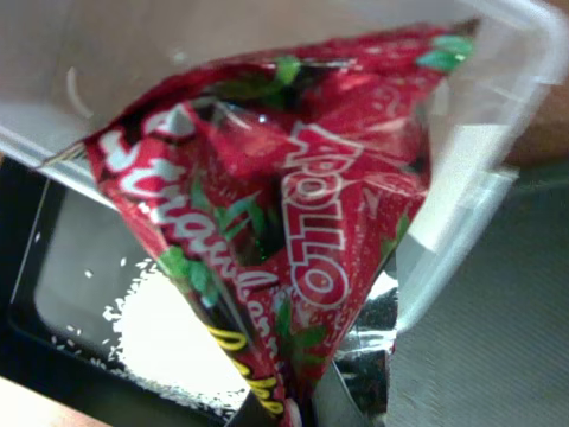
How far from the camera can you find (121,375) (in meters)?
0.35

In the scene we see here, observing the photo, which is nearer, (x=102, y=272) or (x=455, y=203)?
(x=455, y=203)

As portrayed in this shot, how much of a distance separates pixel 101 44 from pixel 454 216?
0.29m

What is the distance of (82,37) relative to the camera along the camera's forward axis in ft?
1.02

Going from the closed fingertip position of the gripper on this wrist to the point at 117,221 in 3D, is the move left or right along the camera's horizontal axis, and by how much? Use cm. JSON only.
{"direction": "left", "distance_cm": 14.2}

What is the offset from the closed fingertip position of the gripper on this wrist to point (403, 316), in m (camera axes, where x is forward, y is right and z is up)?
(0.123, 0.064, -0.025)

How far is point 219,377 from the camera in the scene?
0.34 m

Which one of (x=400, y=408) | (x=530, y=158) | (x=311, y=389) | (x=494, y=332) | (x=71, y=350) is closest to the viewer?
(x=311, y=389)

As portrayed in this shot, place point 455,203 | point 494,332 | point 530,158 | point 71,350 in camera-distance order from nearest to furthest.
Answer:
1. point 455,203
2. point 530,158
3. point 494,332
4. point 71,350

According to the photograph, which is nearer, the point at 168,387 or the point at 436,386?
the point at 436,386

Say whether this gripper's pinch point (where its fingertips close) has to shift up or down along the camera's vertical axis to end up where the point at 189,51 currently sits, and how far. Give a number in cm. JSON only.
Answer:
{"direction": "up", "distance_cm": 15.9}

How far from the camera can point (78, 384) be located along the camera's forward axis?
0.33 meters

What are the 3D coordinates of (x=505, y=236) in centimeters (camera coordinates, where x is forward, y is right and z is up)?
(29.1, 17.3, -1.8)

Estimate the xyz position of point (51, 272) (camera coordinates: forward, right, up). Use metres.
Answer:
(0.340, -0.200, -0.050)

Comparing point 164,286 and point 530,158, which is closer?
point 530,158

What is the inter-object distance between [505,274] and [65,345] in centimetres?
38.0

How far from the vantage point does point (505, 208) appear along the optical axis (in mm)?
287

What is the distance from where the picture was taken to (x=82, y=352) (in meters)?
0.35

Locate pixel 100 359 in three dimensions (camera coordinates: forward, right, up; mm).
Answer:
(349, -163, -130)

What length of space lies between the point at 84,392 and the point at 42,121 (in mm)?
221

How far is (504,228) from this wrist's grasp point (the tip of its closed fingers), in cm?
25.8

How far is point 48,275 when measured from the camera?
341 mm

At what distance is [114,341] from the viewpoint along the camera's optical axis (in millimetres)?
344

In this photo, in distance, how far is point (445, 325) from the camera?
0.31 m

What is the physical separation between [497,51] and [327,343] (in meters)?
0.23

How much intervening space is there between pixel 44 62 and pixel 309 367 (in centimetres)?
33.2

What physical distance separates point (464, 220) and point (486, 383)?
0.625ft
